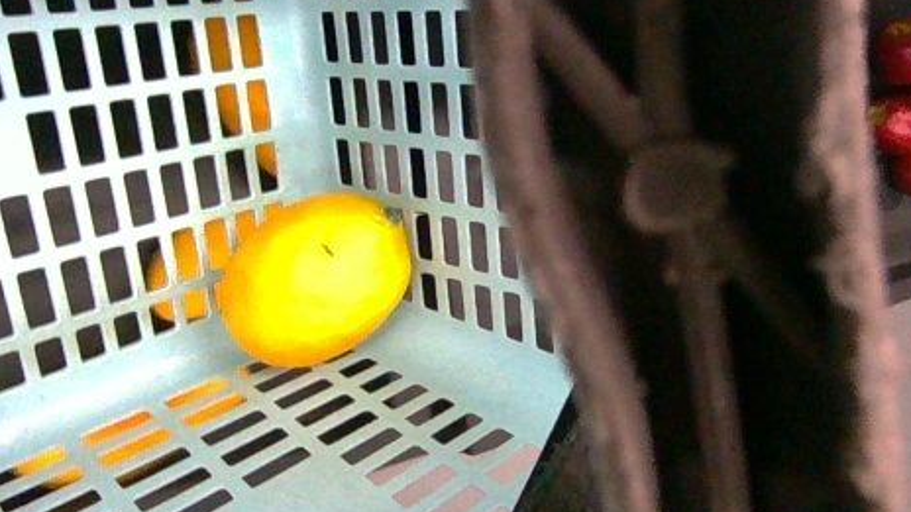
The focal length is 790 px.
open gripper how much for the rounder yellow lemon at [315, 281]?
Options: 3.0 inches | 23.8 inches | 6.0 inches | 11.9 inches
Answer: 3.0 inches
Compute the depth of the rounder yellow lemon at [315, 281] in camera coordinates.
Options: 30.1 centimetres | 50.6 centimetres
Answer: 30.1 centimetres
